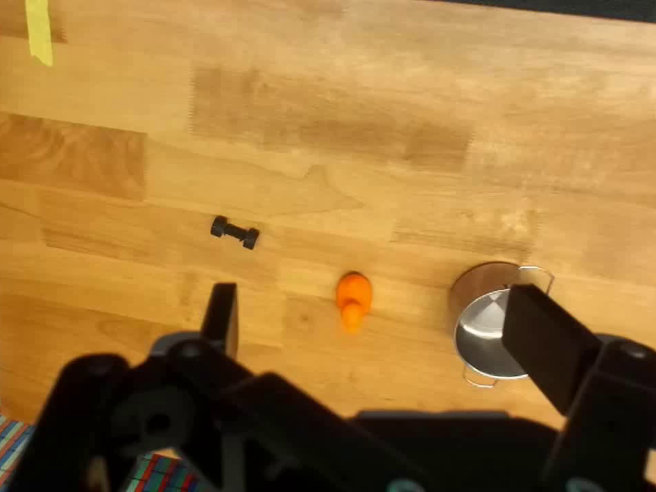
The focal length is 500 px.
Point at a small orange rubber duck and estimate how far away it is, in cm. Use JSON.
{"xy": [352, 289], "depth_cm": 51.9}
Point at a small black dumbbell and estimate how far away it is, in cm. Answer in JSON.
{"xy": [222, 227], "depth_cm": 53.4}
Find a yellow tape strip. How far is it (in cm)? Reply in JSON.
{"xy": [43, 29], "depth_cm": 50.1}
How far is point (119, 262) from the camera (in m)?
0.595
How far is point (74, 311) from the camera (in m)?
0.640
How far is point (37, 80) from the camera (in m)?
0.524
